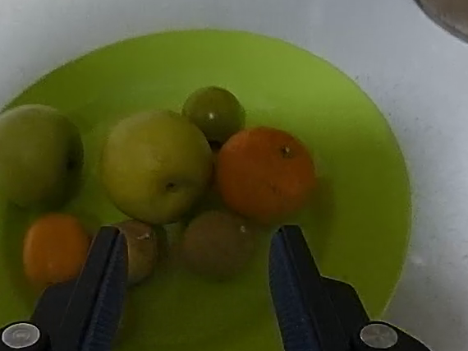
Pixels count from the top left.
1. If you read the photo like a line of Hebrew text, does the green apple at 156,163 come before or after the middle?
After
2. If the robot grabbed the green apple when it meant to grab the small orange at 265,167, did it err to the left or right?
Left
